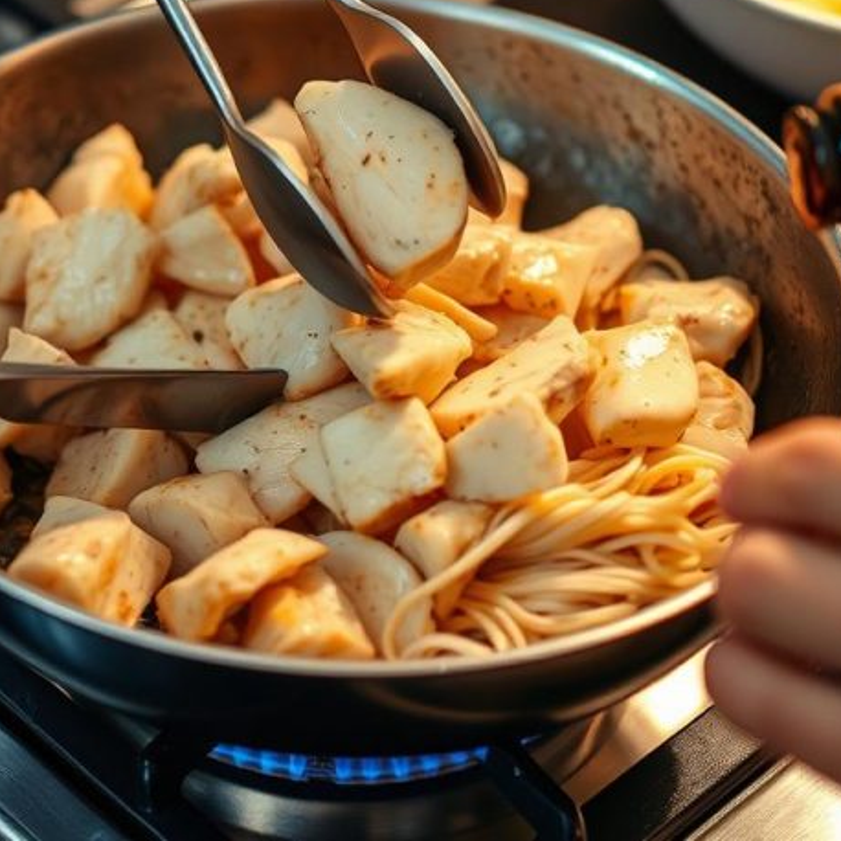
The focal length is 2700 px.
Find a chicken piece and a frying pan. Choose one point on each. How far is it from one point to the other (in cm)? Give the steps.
Chicken piece: at (388, 175), depth ≈ 70.0 cm
Frying pan: at (164, 103), depth ≈ 82.4 cm
Difference across the image ≈ 7.1 cm
Depth difference = 82.4 - 70.0 = 12.4 cm
Straight-line distance = √(difference across the image² + depth difference²) = √(7.1² + 12.4²) = 14.3 cm
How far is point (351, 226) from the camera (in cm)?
70.8
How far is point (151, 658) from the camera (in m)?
0.608
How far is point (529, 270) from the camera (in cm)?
74.8
